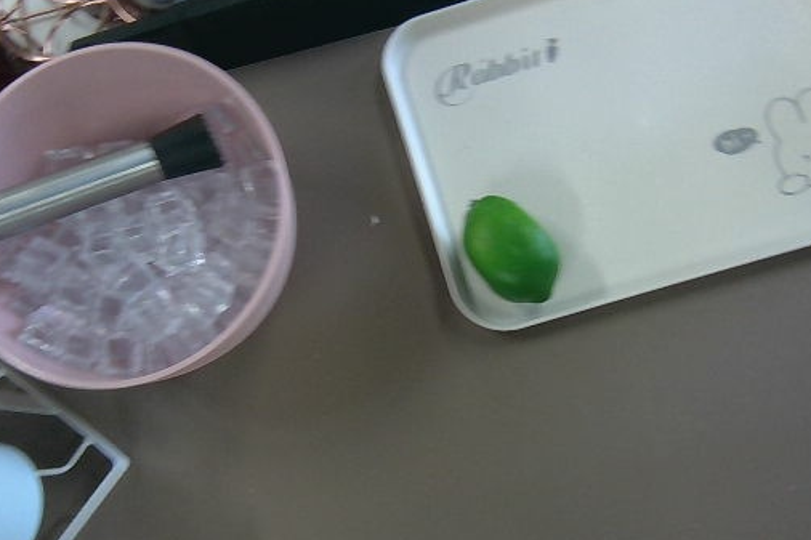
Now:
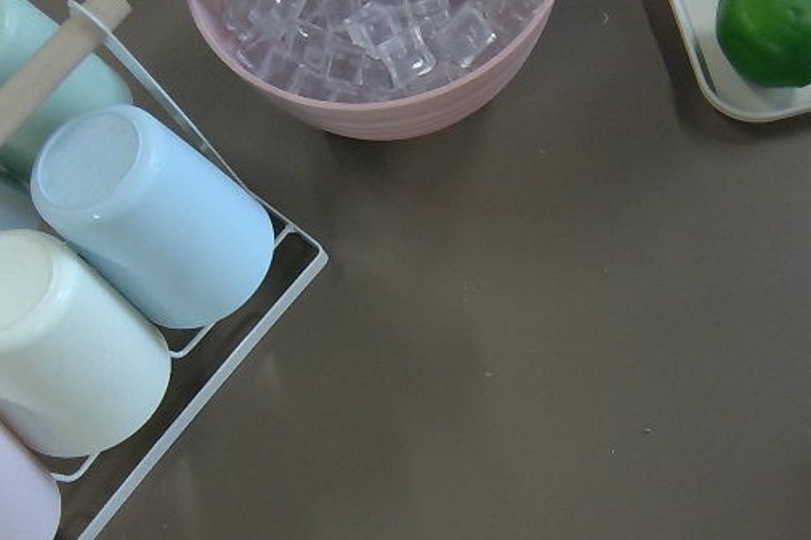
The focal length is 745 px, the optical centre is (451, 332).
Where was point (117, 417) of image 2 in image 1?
out of view
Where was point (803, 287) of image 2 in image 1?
[543, 488]
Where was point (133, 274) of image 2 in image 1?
out of view
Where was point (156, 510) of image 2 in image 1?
out of view
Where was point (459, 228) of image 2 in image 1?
[243, 432]
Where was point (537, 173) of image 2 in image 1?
[313, 377]
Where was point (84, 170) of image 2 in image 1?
out of view
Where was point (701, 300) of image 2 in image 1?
[453, 501]
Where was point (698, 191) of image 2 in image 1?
[454, 394]
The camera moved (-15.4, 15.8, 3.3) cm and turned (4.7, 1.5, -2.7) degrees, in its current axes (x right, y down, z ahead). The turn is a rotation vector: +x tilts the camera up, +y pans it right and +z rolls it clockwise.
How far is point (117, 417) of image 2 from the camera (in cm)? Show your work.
Match in image 1: out of view, so can't triangulate
Estimated depth ≈ 31.6 cm
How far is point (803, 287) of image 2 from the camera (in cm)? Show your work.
Match in image 1: (543, 488)
Lens distortion: small
Corrected for the turn = (543, 488) rotated by (-4.7, -1.5, 2.7) degrees = (516, 556)
Disparity in x = 516 − 803 = -287 px
Pixels from centre = 516 − 451 = 65 px
Depth = (focal length × move right − pixels from centre × move ahead) / disparity = (745 × (-15.4) − 65 × 3.3) / (-287) = (-11473 − 214.5) / (-287) = -11687.5 / (-287) = 40.7 cm
